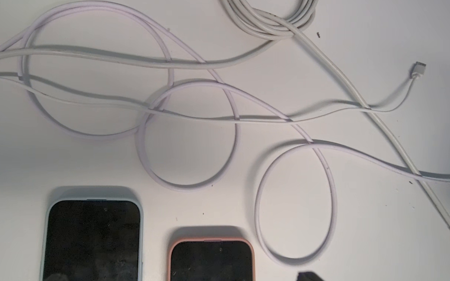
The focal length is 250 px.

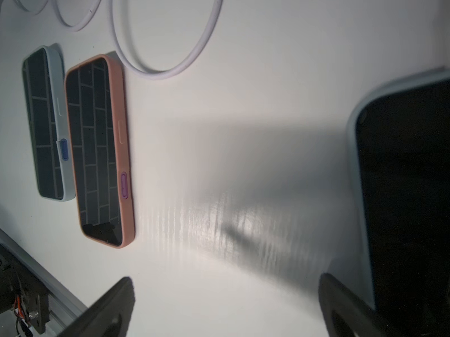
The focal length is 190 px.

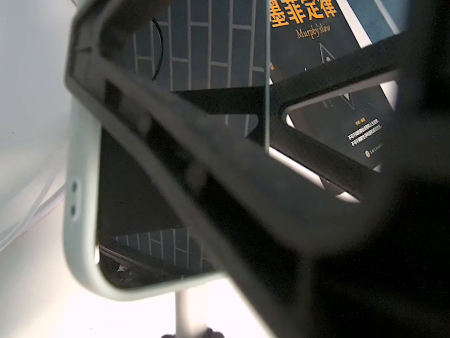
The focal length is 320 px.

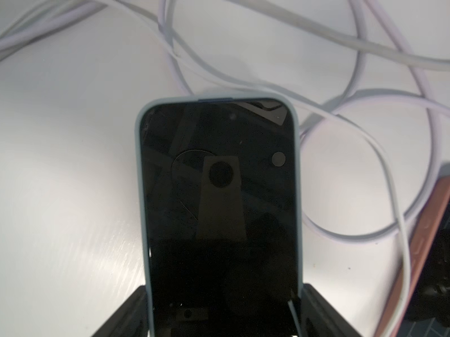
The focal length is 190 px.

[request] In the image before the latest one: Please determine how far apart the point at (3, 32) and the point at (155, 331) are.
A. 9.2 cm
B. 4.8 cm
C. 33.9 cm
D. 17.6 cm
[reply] D
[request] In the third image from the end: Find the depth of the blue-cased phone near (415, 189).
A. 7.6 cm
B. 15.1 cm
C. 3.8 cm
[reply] A
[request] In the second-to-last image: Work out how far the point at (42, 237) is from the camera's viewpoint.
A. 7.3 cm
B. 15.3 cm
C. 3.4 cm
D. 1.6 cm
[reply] B
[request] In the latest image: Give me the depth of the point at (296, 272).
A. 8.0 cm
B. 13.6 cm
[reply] A
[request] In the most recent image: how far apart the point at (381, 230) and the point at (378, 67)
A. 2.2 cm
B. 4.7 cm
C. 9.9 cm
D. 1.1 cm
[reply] C
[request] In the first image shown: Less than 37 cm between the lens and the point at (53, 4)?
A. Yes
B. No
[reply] A
